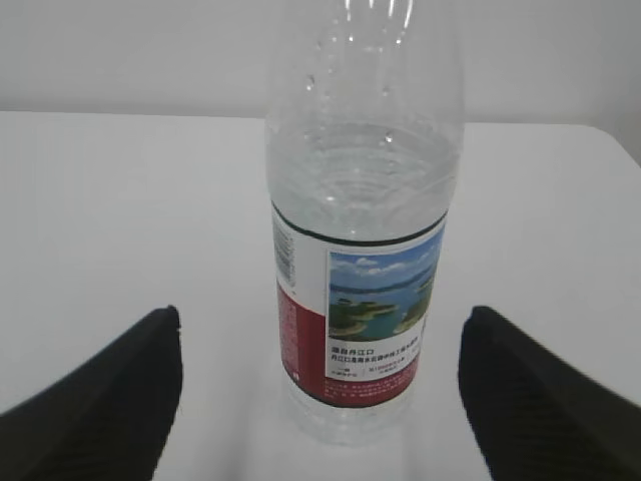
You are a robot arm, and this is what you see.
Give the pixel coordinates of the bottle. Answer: column 361, row 252
